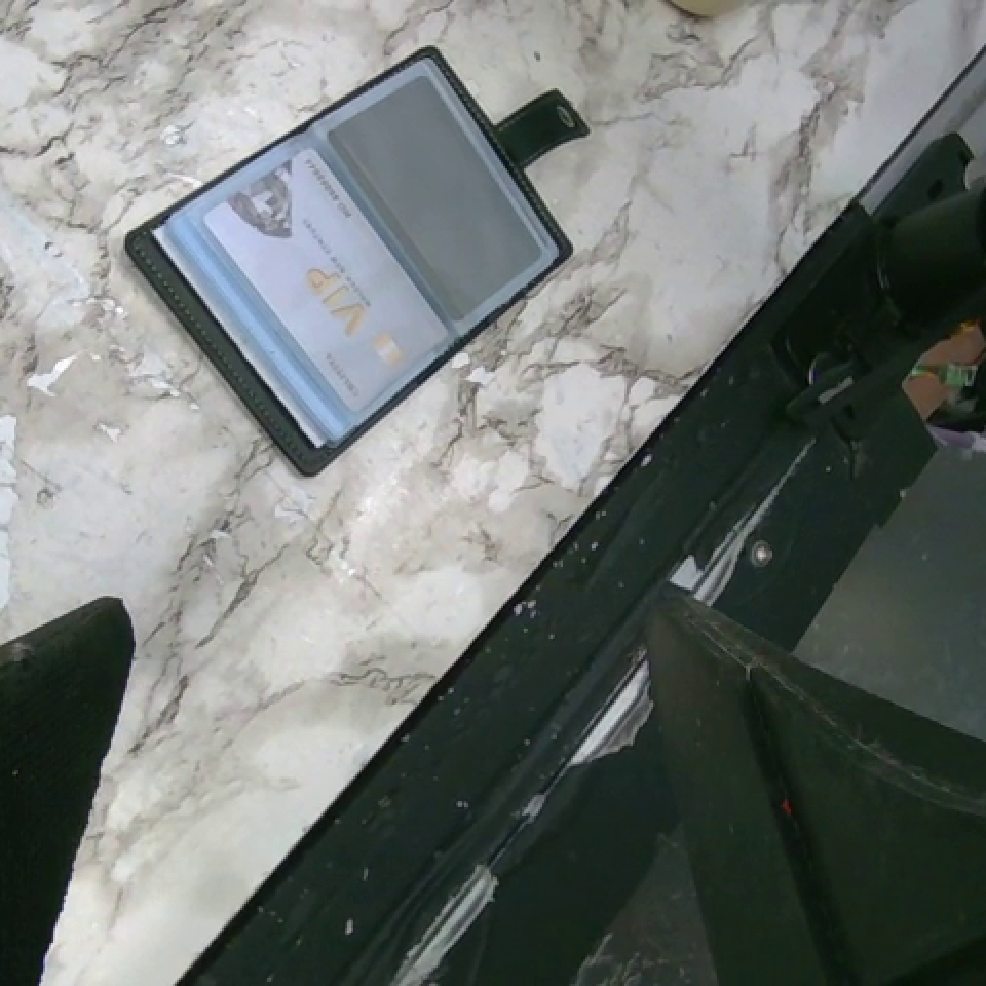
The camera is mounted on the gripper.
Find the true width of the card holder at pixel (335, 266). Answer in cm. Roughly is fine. roughly 10 cm
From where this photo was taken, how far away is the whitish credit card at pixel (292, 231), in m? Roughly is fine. The whitish credit card at pixel (292, 231) sits about 0.32 m away.
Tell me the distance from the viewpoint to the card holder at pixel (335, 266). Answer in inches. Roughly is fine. The camera is 13 in from the card holder at pixel (335, 266).
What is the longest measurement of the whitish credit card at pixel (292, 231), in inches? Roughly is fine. I'd say 3 in.
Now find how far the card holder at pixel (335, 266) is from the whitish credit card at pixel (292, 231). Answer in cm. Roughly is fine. Around 2 cm, point to point.
